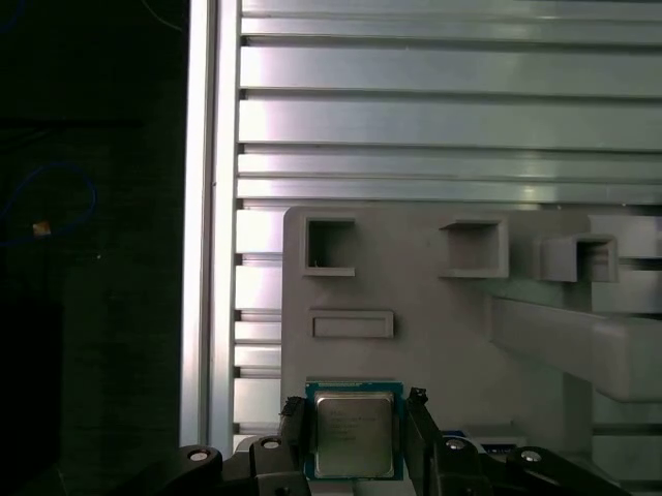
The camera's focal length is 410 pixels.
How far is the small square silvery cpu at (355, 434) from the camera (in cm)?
14.2
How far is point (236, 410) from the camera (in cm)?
29.0
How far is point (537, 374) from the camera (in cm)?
28.5
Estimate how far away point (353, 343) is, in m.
0.284
